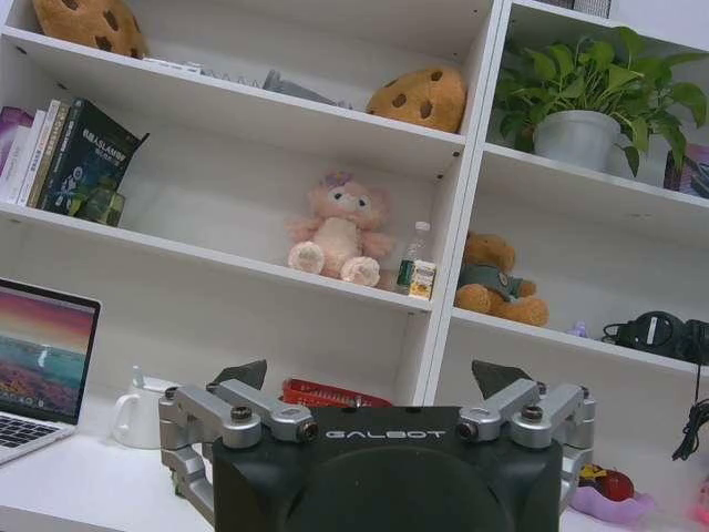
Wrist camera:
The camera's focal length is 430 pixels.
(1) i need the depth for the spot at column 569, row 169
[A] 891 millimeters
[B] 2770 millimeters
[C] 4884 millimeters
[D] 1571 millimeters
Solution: A
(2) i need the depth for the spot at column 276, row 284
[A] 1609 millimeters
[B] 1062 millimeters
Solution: B
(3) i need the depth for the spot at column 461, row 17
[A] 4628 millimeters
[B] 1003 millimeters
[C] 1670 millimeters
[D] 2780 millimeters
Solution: B
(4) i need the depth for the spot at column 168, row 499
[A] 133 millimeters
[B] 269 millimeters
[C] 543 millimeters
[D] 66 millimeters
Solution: C
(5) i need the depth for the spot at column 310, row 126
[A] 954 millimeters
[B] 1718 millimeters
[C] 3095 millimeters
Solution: A
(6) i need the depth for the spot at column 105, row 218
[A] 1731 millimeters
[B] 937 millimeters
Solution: B
